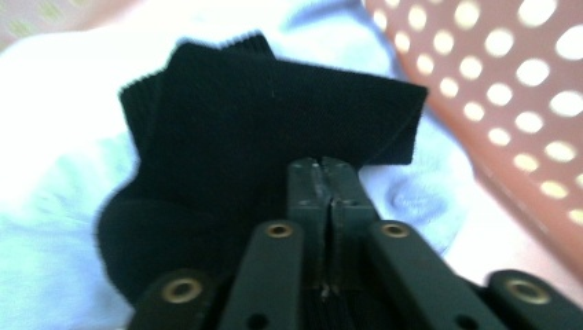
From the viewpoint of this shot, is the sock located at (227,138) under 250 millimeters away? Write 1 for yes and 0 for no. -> 1
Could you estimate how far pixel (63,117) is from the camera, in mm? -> 144 millimeters
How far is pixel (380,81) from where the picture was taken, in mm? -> 98 millimeters
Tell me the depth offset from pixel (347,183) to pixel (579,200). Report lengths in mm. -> 26 millimeters
